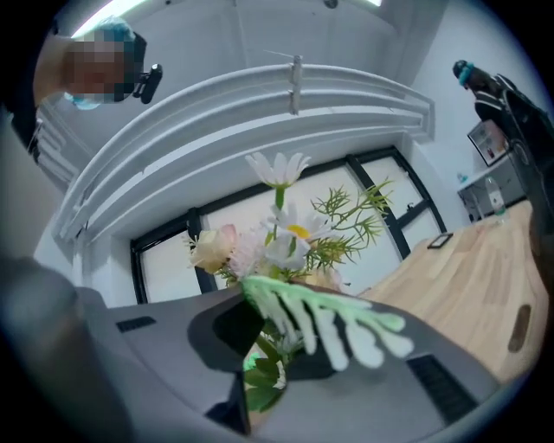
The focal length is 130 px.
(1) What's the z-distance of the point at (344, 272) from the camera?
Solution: About 96.8 centimetres
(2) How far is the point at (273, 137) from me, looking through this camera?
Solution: About 100.8 centimetres
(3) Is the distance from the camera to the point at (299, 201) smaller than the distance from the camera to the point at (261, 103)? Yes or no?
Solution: No
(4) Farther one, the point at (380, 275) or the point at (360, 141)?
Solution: The point at (360, 141)
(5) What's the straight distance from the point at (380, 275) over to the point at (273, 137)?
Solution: About 153.4 centimetres
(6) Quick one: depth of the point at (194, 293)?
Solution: About 90.7 centimetres
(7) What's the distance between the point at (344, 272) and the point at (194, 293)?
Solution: About 126.7 centimetres
